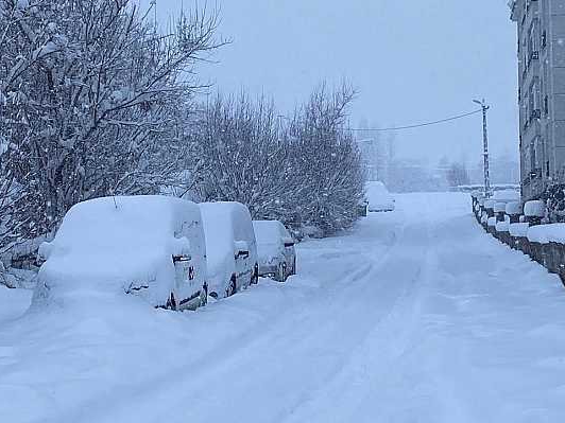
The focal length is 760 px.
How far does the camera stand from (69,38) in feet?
55.0

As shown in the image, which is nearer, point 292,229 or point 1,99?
point 1,99

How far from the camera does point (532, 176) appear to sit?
35.5 metres

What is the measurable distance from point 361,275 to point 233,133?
10693 mm

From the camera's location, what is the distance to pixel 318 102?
37.4 m

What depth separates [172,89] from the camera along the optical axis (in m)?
17.1

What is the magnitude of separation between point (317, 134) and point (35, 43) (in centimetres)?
2131

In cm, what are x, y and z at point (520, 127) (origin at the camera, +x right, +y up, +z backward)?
(1327, 467, -4251)

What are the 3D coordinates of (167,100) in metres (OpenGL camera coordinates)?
(-2.73, 2.64, -17.96)

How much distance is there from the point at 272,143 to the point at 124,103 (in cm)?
1320

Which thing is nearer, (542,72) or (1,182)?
(1,182)

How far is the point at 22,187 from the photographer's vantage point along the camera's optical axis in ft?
53.6

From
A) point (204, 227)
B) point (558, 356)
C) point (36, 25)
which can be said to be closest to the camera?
point (558, 356)

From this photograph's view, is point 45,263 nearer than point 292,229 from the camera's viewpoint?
Yes

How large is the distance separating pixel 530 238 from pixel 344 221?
23.4 metres

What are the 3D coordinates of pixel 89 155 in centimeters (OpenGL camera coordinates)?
(-446, 130, -1751)

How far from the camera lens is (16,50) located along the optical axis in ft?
55.0

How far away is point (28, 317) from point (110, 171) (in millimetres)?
8485

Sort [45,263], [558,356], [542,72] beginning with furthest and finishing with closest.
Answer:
[542,72] → [45,263] → [558,356]

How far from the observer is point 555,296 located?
1281 cm

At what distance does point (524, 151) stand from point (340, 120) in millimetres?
10623

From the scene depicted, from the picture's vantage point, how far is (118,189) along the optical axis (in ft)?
58.3

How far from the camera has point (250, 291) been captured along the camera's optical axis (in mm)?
14101
